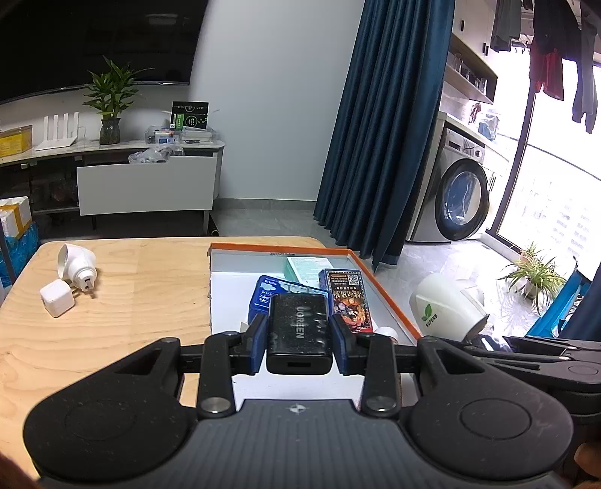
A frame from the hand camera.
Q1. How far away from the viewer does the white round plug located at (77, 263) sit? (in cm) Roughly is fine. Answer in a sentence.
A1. Seen from the camera, the white round plug located at (77, 263) lies at a depth of 26 cm.

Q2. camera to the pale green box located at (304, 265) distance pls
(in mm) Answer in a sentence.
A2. The z-distance from the camera to the pale green box located at (304, 265) is 348 mm.

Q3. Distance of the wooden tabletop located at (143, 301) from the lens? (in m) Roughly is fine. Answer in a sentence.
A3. Relative to the camera, the wooden tabletop located at (143, 301) sits at a depth of 0.28 m.

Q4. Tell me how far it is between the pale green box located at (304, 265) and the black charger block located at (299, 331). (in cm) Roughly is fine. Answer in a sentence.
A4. The straight-line distance between the pale green box located at (304, 265) and the black charger block located at (299, 331) is 22 cm.

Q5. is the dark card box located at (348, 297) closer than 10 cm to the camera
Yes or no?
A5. no

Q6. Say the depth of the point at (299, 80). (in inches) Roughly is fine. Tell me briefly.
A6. The point at (299, 80) is at a depth of 47 in.

